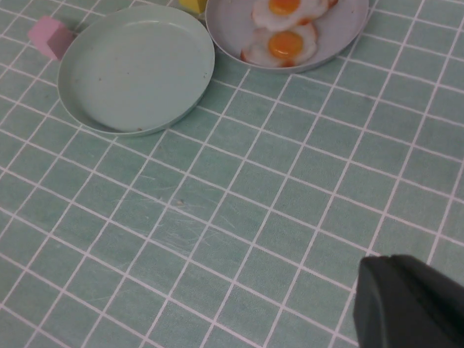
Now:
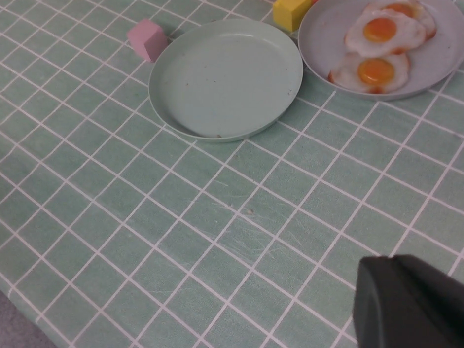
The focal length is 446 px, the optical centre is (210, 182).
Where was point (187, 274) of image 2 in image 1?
[124, 276]
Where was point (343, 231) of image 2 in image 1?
[273, 207]
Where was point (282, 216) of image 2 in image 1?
[212, 202]
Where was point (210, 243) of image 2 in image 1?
[144, 240]
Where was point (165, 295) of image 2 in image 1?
[103, 301]
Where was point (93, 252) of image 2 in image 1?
[22, 269]
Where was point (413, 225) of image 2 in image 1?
[337, 190]
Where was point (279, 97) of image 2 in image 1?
[195, 82]
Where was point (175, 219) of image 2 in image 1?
[105, 221]
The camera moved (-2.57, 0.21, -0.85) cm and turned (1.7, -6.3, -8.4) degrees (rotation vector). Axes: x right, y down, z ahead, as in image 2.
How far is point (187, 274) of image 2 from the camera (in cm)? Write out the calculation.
In image 1: (124, 276)
Lens distortion: small
Corrected for the turn = (124, 276) rotated by (-1.7, 6.3, 8.4) degrees = (160, 278)
Shift in x = 160 − 187 = -27 px
Pixels from centre = 160 − 210 = -50 px
Depth = (focal length × move right − pixels from centre × move ahead) ÷ shift = (446 × (-2.57) − (-50) × (-0.85)) ÷ (-27) = (-1146.22 − 42.5) ÷ (-27) = -1188.72 ÷ (-27) = 44.0 cm
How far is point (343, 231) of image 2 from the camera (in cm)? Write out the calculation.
In image 1: (273, 207)
Lens distortion: small
Corrected for the turn = (273, 207) rotated by (-1.7, 6.3, 8.4) degrees = (319, 234)
Shift in x = 319 − 343 = -24 px
Pixels from centre = 319 − 210 = 109 px
Depth = (focal length × move right − pixels from centre × move ahead) ÷ shift = (446 × (-2.57) − 109 × (-0.85)) ÷ (-24) = (-1146.22 − (-92.65)) ÷ (-24) = -1053.57 ÷ (-24) = 43.9 cm
